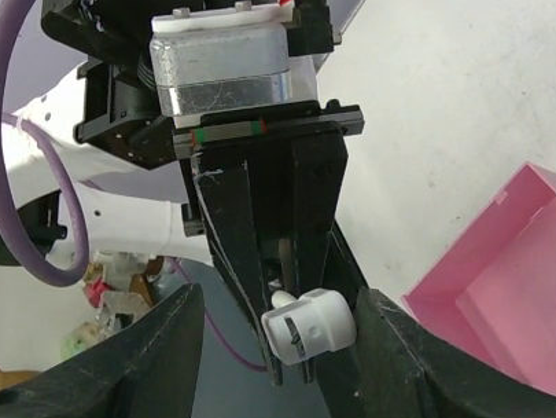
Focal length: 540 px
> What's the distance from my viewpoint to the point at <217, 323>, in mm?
896
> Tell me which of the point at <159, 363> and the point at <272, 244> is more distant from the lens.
point at <272, 244>
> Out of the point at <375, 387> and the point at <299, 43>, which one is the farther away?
point at <299, 43>
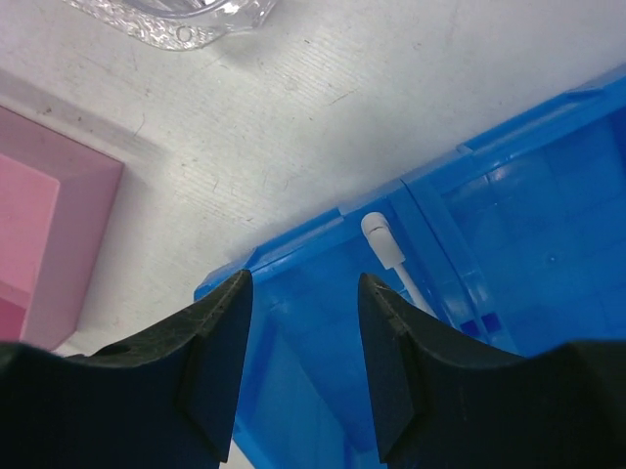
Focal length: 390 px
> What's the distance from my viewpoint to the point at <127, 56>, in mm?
265
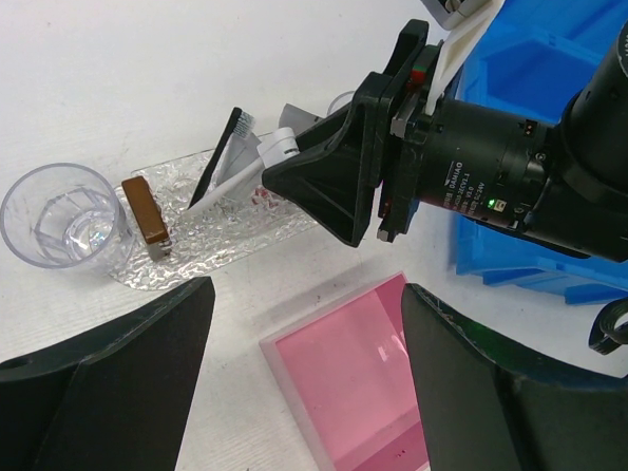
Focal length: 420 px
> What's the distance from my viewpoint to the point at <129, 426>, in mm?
88
